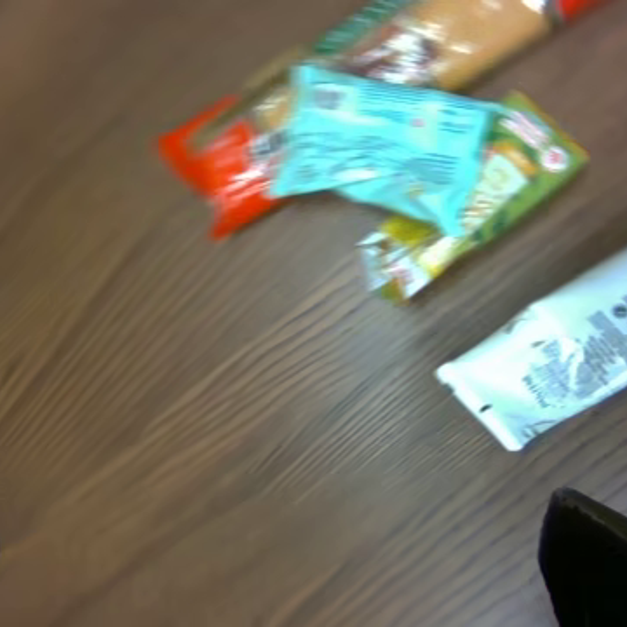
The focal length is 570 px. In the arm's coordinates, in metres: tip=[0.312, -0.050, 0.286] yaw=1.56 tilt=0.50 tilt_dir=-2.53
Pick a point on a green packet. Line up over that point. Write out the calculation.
Green packet: pixel (535, 157)
Where the gripper would land: (401, 351)
Error right in the image: about 0.075 m
Error up in the image: about 0.115 m
Image right, in the arm's axes = (cos(yaw), sin(yaw)) = (cos(1.56), sin(1.56)) = (0.011, 1.000)
Image up, in the arm's axes = (-sin(yaw), cos(yaw)) = (-1.000, 0.011)
Move = error right * image right + error up * image up = 0.075 * (0.011, 1.000) + 0.115 * (-1.000, 0.011) = (-0.114, 0.076) m
New position = tip + move = (0.312, -0.050) + (-0.114, 0.076) = (0.198, 0.026) m
Distance to move = sqrt((-0.114)^2 + 0.076^2) = 0.137 m
Already lined up (within 0.02 m)? 0.137 >= 0.02, so no
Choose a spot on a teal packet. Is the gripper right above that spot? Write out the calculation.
Teal packet: pixel (384, 140)
Where the gripper would land: (401, 351)
Error right in the image: about -0.008 m
Error up in the image: about 0.129 m
Image right, in the arm's axes = (cos(yaw), sin(yaw)) = (cos(1.56), sin(1.56)) = (0.011, 1.000)
Image up, in the arm's axes = (-sin(yaw), cos(yaw)) = (-1.000, 0.011)
Move = error right * image right + error up * image up = -0.008 * (0.011, 1.000) + 0.129 * (-1.000, 0.011) = (-0.129, -0.007) m
New position = tip + move = (0.312, -0.050) + (-0.129, -0.007) = (0.183, -0.057) m
Distance to move = sqrt((-0.129)^2 + (-0.007)^2) = 0.129 m
Lined up (within 0.02 m)? 0.129 >= 0.02, so no
